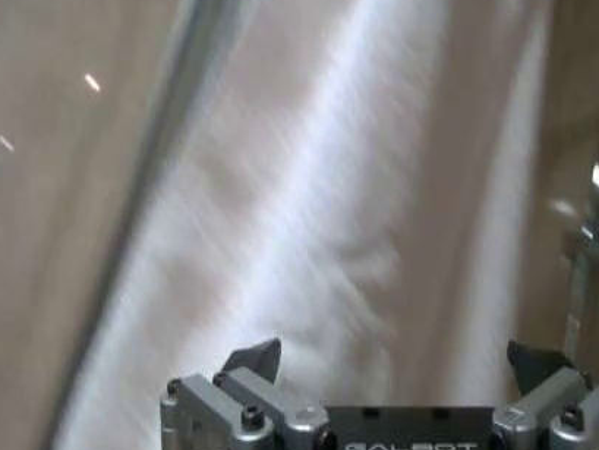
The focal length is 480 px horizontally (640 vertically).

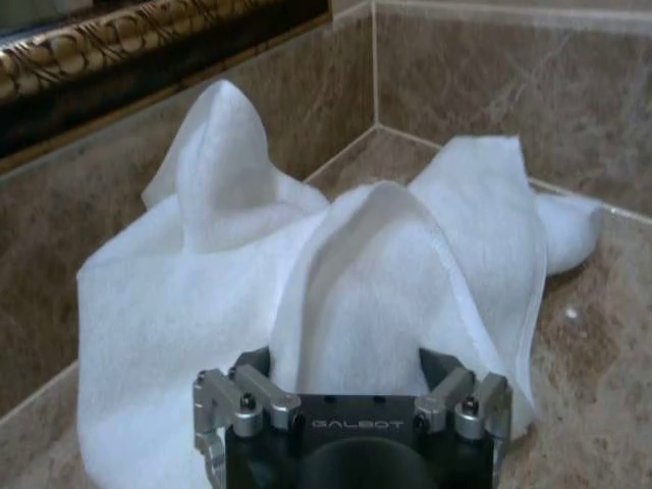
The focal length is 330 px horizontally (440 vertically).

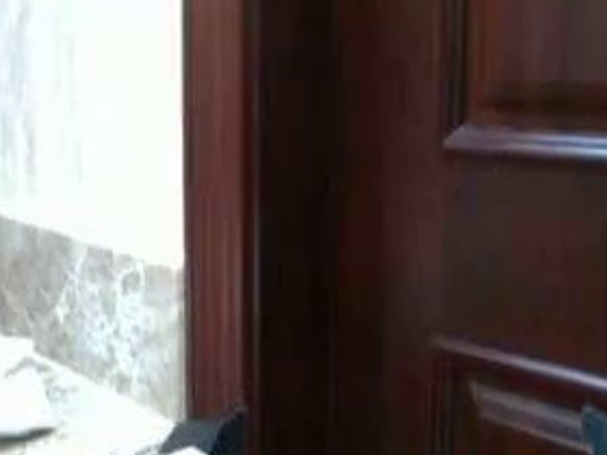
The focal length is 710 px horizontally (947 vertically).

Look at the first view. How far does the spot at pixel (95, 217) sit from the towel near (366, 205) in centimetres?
75.6 cm
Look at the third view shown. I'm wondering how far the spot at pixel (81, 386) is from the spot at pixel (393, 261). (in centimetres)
31.6 cm
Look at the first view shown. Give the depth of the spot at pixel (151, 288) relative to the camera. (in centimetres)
25.8 cm
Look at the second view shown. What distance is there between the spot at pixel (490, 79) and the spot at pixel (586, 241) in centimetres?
14.7 cm
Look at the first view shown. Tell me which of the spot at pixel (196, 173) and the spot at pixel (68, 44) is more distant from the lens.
The spot at pixel (68, 44)
